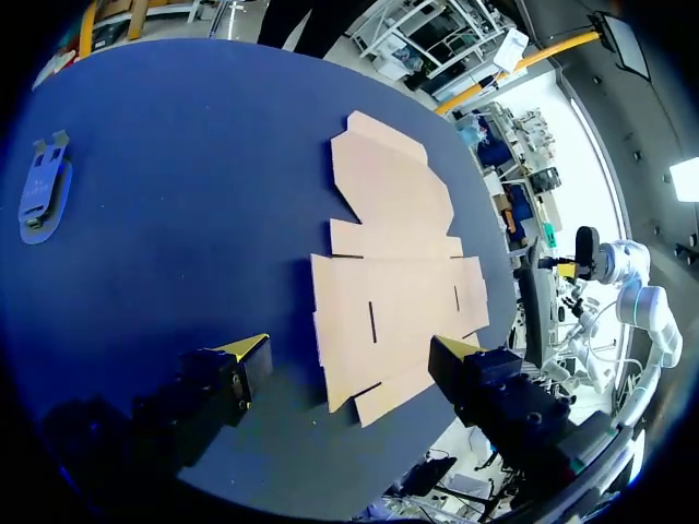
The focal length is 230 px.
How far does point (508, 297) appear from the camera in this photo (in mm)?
553

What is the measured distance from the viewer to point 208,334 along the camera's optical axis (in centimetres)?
14.0

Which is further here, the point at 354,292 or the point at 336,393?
the point at 354,292

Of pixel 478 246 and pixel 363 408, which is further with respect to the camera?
pixel 478 246

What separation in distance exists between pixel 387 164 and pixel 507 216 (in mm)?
4183

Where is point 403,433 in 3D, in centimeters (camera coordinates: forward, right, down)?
(22.1, 6.6, 22.4)

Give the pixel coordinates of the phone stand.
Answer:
[44,189]

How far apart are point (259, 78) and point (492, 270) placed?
0.607 m

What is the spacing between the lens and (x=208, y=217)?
16.1cm

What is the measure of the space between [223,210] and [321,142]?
0.148 metres

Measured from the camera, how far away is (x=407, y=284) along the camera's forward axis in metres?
0.280

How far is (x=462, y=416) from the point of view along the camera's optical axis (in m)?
0.065

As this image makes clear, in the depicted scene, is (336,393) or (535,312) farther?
(535,312)

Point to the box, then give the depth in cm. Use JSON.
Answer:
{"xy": [393, 274], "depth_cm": 26.8}

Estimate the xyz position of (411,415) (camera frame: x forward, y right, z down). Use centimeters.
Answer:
(23.5, 7.6, 20.2)

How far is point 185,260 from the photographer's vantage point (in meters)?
0.142

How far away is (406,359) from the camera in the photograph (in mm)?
251

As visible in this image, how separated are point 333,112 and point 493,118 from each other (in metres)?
4.611

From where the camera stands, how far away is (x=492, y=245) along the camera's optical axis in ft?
1.760
